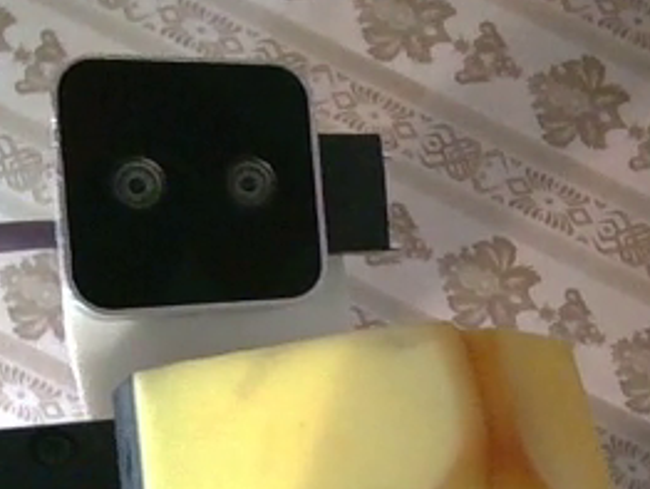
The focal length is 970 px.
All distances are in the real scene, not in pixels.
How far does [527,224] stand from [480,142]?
0.07 m

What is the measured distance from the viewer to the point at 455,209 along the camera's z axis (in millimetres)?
676

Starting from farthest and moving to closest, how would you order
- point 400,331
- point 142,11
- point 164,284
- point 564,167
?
point 142,11, point 564,167, point 164,284, point 400,331

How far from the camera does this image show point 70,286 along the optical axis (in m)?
0.16

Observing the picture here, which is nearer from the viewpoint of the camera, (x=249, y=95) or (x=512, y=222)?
(x=249, y=95)

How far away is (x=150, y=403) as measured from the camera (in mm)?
97

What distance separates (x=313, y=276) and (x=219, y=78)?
0.04 meters

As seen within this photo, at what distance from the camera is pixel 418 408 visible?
0.265 feet

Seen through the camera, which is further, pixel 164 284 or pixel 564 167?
pixel 564 167

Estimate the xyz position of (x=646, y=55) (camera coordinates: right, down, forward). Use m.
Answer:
(0.224, -0.133, 0.663)

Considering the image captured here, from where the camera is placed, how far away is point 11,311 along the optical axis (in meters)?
0.72

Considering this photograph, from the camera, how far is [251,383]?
0.09 meters

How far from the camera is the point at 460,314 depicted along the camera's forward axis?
0.67m

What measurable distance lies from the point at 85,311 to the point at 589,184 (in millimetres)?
547

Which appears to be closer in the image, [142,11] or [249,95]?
[249,95]

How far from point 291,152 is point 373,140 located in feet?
0.06

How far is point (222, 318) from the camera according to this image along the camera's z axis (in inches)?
6.74

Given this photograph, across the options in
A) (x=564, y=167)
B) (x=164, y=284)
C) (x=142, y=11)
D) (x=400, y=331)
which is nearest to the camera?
(x=400, y=331)

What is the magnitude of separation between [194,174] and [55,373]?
571mm

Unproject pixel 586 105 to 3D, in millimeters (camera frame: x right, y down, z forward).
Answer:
(182, -98, 667)

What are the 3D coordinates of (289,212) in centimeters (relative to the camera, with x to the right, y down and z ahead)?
(-0.6, -0.5, 17.3)

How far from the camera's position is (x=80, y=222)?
0.16 meters
